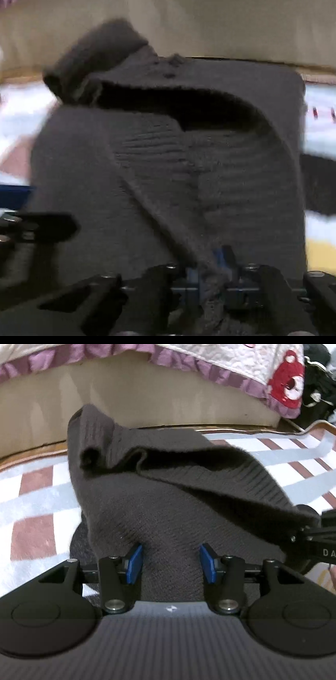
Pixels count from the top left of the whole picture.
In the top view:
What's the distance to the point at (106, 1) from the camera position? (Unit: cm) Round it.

45

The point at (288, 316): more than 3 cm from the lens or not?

yes

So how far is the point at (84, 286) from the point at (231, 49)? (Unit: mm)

456

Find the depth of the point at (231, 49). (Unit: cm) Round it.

45

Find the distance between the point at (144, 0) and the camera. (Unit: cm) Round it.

43

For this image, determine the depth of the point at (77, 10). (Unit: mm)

468

